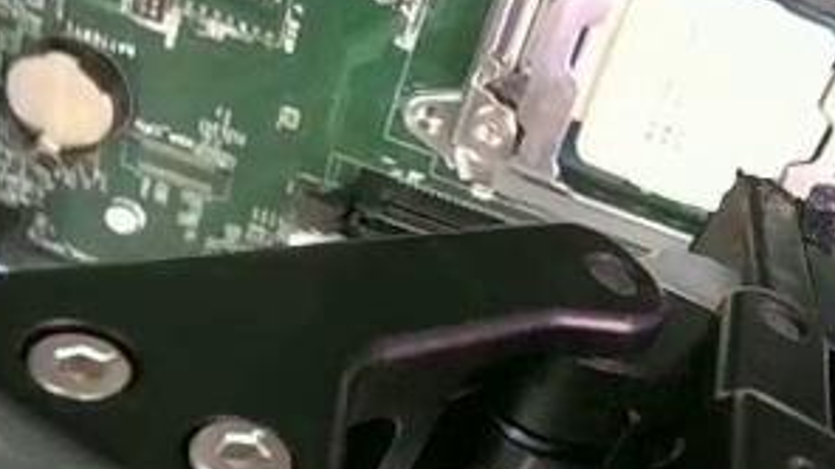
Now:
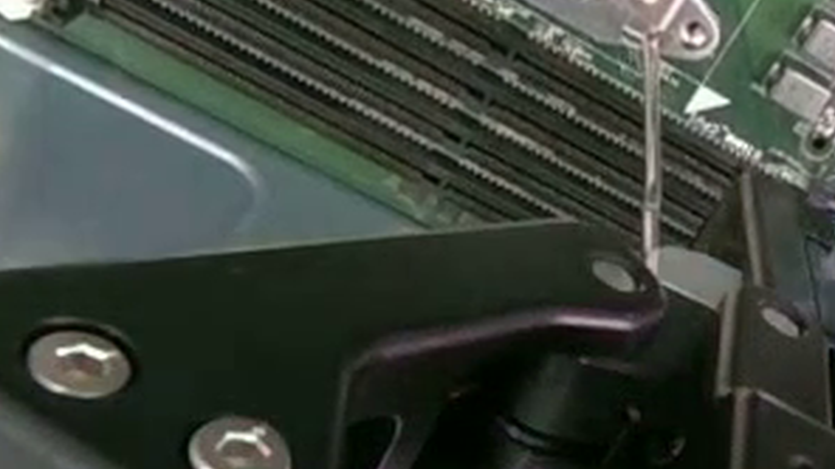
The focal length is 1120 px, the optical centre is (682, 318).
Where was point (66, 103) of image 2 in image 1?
hidden
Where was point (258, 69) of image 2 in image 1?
hidden
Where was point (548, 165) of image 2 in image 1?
hidden
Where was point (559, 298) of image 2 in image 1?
on the gripper
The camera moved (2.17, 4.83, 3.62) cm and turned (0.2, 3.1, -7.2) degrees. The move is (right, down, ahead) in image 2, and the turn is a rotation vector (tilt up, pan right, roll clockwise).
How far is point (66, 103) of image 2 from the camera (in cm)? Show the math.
Same point in image 1: hidden, so can't triangulate
Depth ≈ 20.0 cm
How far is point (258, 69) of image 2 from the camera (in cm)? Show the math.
Same point in image 1: hidden, so can't triangulate
Depth ≈ 20.9 cm
